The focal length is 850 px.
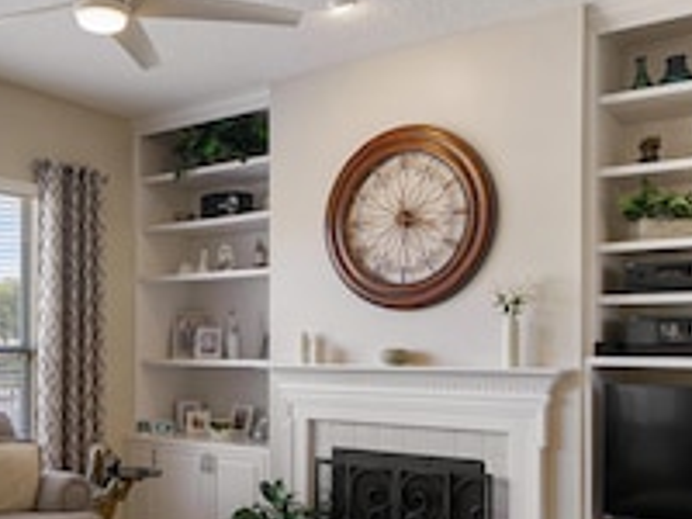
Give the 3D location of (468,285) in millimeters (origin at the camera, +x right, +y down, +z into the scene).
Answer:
(579, 139, 4277)

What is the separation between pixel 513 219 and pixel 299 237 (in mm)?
1247

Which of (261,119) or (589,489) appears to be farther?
(261,119)

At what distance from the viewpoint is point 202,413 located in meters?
5.38

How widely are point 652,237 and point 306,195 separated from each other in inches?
71.4

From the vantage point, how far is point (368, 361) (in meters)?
4.54

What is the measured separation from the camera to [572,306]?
399 centimetres

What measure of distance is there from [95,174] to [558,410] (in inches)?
123

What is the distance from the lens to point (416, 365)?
4.35m

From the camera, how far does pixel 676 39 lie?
426 centimetres

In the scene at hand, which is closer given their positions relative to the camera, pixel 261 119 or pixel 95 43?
pixel 95 43

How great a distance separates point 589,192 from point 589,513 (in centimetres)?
146

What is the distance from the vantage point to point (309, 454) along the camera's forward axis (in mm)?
4625

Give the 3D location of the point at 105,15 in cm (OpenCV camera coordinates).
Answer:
(-73, -73, 251)

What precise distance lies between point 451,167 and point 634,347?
3.99ft

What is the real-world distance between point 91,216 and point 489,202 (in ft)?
8.21

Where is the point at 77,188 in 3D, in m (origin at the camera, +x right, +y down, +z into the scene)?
(-1.69, -0.43, 5.14)

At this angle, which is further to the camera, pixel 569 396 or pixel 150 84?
pixel 150 84

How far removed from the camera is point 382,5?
3.97 metres

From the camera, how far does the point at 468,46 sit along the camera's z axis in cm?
434

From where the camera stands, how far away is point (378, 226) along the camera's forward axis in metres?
4.56
